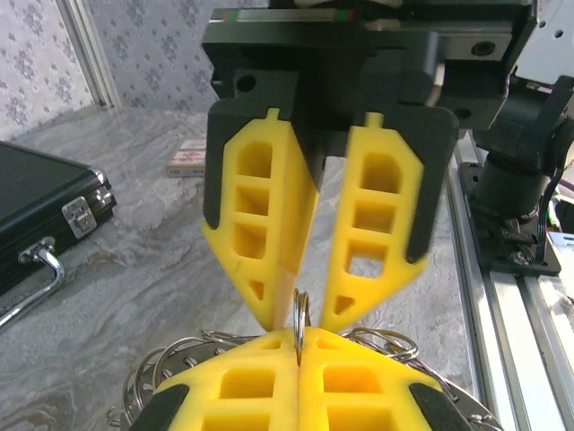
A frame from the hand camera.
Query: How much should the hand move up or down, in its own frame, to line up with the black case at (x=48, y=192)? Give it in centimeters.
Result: For the arm to point straight at the black case at (x=48, y=192), its up/down shift in the tool frame is 5.8 cm down.
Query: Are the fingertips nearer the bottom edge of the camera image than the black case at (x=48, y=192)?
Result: Yes.
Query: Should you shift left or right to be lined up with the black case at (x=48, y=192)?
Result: Relative to the end effector, the black case at (x=48, y=192) falls on the left.
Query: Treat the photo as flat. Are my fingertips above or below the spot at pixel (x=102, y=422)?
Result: The fingertips appear above the spot at pixel (x=102, y=422) in the photo.
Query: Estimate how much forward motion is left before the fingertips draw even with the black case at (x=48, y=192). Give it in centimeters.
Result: Only counting the approach direction, the black case at (x=48, y=192) is forward of the fingertip plane by 25.6 cm.
